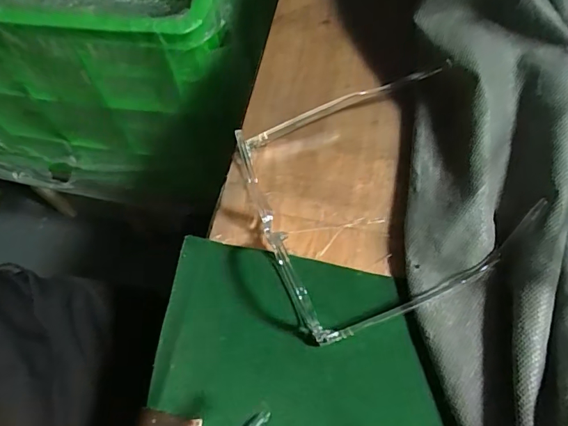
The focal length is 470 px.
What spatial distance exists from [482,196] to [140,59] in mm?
426

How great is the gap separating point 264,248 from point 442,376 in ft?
0.432

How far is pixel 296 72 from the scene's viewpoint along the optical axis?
15.20 inches

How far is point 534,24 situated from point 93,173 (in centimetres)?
67.5

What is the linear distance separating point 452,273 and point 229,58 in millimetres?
398

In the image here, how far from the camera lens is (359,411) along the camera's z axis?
0.856 feet

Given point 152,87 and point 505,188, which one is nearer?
point 505,188

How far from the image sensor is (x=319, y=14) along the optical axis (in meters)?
0.410

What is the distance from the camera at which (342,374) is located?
0.886 ft

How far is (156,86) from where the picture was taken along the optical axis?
1.942 ft

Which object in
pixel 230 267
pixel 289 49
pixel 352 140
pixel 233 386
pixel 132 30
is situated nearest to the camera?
pixel 233 386

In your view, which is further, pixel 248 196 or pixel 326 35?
pixel 326 35

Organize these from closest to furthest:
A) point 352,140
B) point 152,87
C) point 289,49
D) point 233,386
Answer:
point 233,386 < point 352,140 < point 289,49 < point 152,87

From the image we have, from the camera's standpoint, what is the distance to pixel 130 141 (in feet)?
2.316

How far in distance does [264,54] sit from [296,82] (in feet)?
0.120

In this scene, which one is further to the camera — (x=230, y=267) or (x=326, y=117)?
(x=326, y=117)

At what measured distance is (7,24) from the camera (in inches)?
20.39

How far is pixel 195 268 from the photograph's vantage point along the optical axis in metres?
0.299

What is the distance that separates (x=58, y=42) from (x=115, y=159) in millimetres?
245

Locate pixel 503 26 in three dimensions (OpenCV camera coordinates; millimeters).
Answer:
(145, -124, 309)

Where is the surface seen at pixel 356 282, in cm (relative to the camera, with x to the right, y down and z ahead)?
(4.6, 4.5, 29.8)

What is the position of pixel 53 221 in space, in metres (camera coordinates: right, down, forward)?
(-0.555, 0.019, 1.126)

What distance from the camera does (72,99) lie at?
2.053ft
